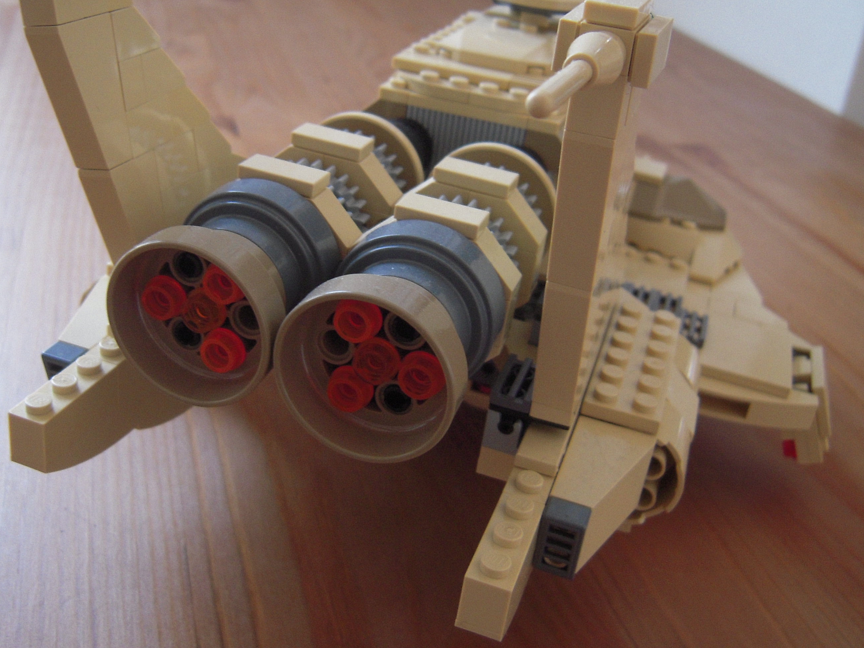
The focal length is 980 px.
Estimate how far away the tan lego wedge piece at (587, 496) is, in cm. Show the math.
Opposite edges: (620, 426), (564, 577)
Real size ~ 3.1 cm
Size in the image = sqrt((620 - 564)**2 + (577 - 426)**2) = 161 px
Distance = focal length * real size / size in the image = 980 * 3.1 / 161 = 18.9 cm
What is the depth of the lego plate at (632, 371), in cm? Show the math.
Opposite edges: (670, 312), (631, 428)
Real size ~ 2.7 cm
Size in the image = sqrt((670 - 631)**2 + (428 - 312)**2) = 122 px
Distance = focal length * real size / size in the image = 980 * 2.7 / 122 = 21.7 cm
